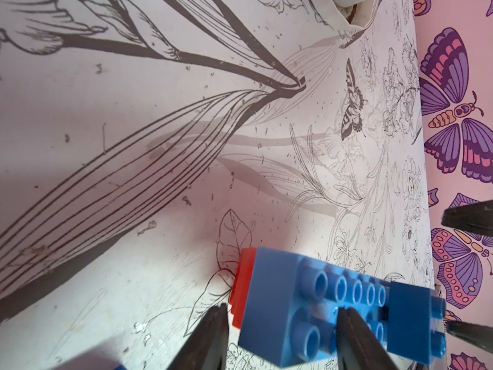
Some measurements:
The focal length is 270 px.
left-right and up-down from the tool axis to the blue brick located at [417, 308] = Right by 6.6 cm, down by 3.0 cm
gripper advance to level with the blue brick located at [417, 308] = 2.8 cm
